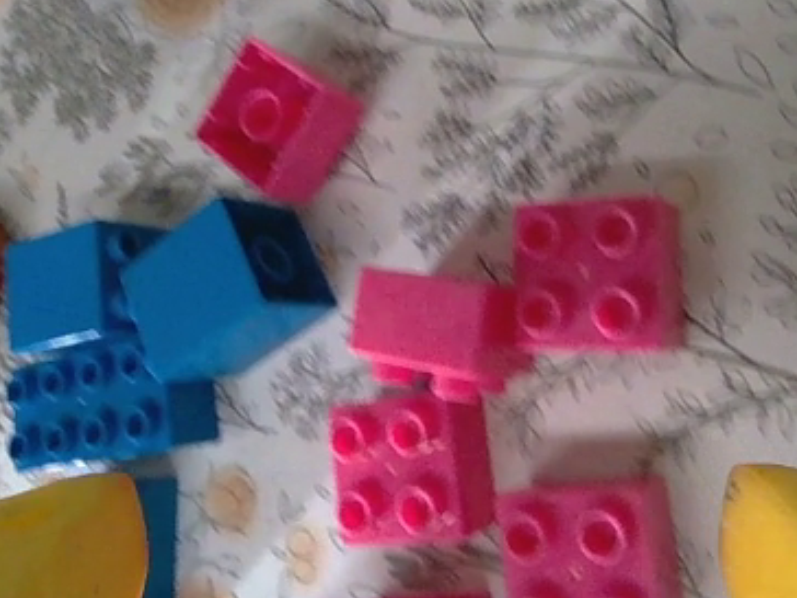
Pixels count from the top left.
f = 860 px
### What is the current distance between the fingertips and the pink lego at (x=412, y=472)?
(A) 10 centimeters
(B) 5 centimeters
(A)

### What is the current distance between the fingertips and the pink brick at (x=598, y=259)?
(A) 48 centimeters
(B) 28 centimeters
(C) 16 centimeters
(D) 9 centimeters
(D)

### What is the current distance between the fingertips and the magenta-pink lego at (x=587, y=548)?
(A) 6 centimeters
(B) 13 centimeters
(C) 8 centimeters
(D) 19 centimeters
(C)

